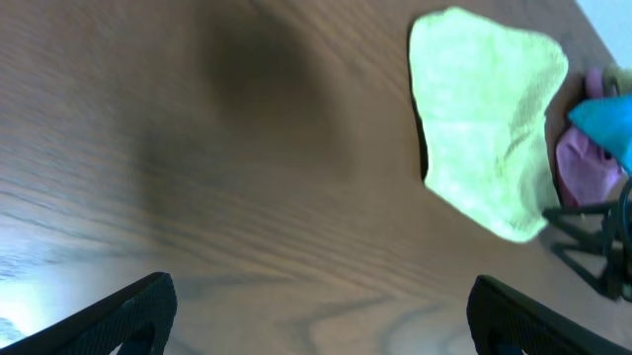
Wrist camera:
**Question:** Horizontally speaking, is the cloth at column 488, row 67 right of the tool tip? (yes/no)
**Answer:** yes

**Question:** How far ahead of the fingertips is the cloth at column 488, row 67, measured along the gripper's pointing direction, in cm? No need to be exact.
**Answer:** It's 35 cm.

